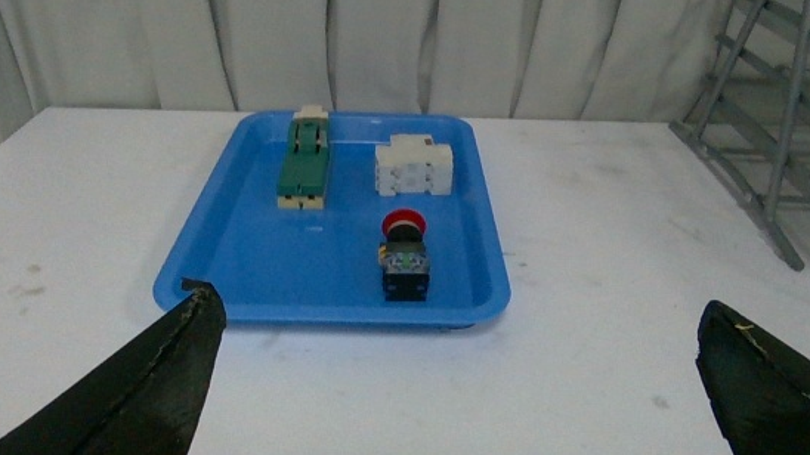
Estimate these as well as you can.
distance from the button at (401, 248) to the blue tray at (237, 253)?
(A) 29.6 cm
(B) 14.4 cm
(B) 14.4 cm
Width across the white blocky component, please.
(A) 0.8 cm
(B) 3.5 cm
(C) 1.7 cm
(D) 7.4 cm
(D) 7.4 cm
Estimate the distance that separates the green-and-cream block at (305, 167) and the white blocky component at (413, 164).
(A) 5.2 cm
(B) 10.3 cm
(C) 2.7 cm
(D) 20.3 cm
(B) 10.3 cm
Where along the depth axis is the blue tray, counting from the camera?
(A) 50.0 cm
(B) 23.8 cm
(A) 50.0 cm
